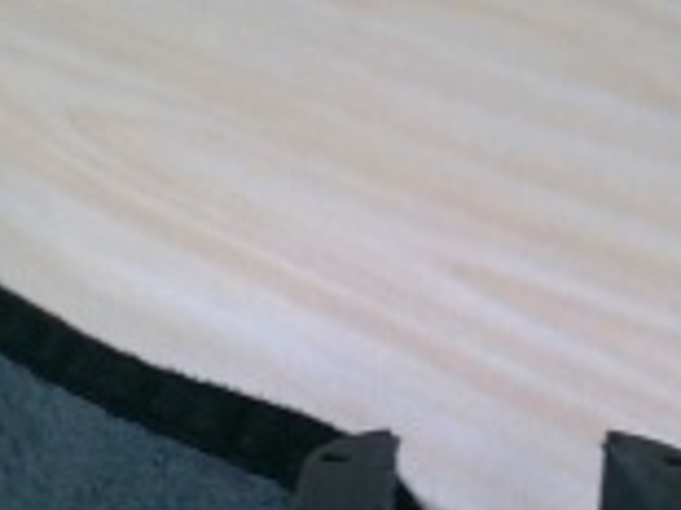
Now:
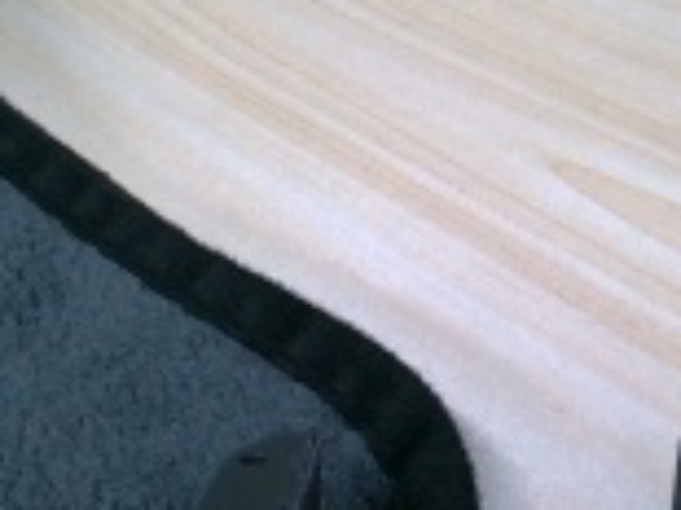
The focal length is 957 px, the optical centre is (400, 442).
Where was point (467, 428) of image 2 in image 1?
[424, 504]
